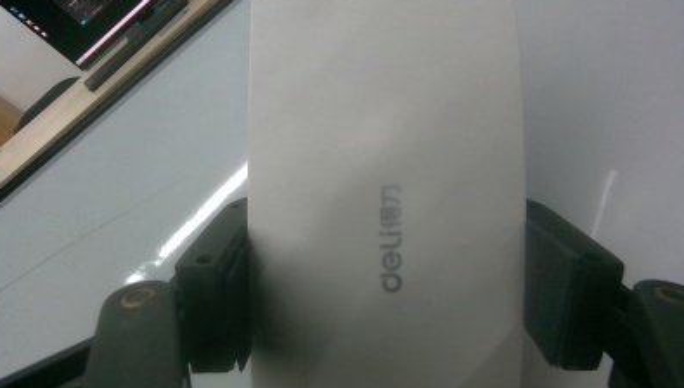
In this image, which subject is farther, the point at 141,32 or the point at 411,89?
the point at 141,32

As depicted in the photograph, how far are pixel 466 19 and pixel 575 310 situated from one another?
6.8 centimetres

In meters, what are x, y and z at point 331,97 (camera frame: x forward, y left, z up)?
(0.088, 0.002, 0.023)

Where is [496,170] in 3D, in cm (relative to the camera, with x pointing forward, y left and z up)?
(8.7, -3.6, 0.5)

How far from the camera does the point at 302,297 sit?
0.09m

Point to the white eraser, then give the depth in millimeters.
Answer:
(383,160), 87 millimeters

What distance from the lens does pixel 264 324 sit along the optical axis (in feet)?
0.28

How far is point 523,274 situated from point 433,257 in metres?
0.02

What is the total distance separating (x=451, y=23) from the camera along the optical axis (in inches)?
3.53

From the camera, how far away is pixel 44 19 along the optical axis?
1.29m

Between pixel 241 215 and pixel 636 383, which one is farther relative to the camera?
pixel 241 215

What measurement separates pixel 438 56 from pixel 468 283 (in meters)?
0.05

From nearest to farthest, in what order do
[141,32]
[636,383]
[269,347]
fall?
[636,383] < [269,347] < [141,32]

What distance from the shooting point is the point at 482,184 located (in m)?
0.09

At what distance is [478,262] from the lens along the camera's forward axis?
85 millimetres

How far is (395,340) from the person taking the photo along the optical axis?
84 millimetres

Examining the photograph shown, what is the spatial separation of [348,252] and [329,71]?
0.04 m

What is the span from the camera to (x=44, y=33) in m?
1.31
